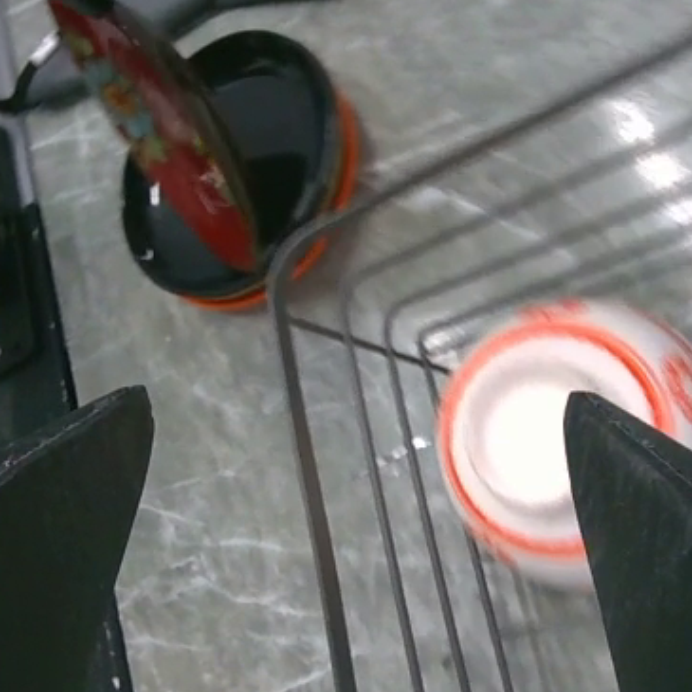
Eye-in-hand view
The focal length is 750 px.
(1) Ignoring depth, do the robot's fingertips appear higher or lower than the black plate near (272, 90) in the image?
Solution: Lower.
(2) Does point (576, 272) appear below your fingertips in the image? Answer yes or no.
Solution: No.
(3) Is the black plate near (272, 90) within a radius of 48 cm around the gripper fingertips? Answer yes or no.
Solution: Yes.
